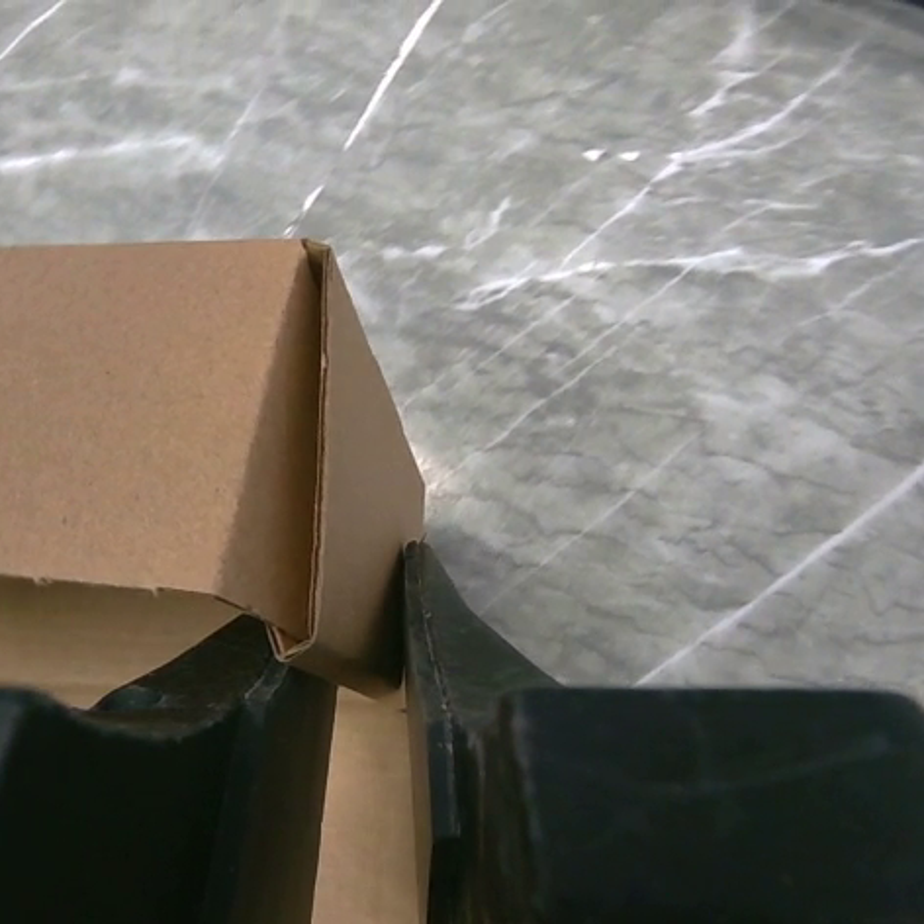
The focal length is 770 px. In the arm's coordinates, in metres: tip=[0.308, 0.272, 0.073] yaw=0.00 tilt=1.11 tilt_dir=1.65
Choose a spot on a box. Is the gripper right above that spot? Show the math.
Box: at (59, 459)
Where the gripper would land: (370, 560)
Error right in the image ≈ -0.021 m
Error up in the image ≈ 0.004 m
Image right, in the arm's axes = (cos(yaw), sin(yaw)) = (cos(0.00), sin(0.00)) = (1.000, 0.000)
Image up, in the arm's axes = (-sin(yaw), cos(yaw)) = (0.000, 1.000)
Move = error right × image right + error up × image up = -0.021 × (1.000, 0.000) + 0.004 × (0.000, 1.000) = (-0.021, 0.004) m
Target = tip + move = (0.308, 0.272) + (-0.021, 0.004) = (0.287, 0.276) m
Length of the move = √((-0.021)² + 0.004²) = 0.021 m
Lined up (within 0.02 m)? 0.021 ≥ 0.02, so no
